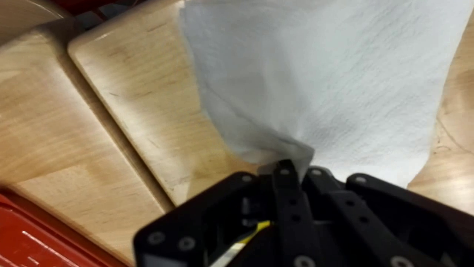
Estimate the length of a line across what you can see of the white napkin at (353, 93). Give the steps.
True size ≈ 14.1 cm
Edges: (199, 93), (441, 93)
Size in the image = 441 − 199 = 242 px
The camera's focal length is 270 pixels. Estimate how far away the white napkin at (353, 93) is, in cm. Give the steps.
Depth = focal length × true size / size in the image = 270 × 14.1 / 242 = 15.7 cm
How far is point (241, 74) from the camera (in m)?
0.15
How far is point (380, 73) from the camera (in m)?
0.15
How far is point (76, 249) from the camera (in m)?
0.27
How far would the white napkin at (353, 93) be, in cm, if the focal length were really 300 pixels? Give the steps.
Depth = focal length × true size / size in the image = 300 × 14.1 / 242 = 17.5 cm
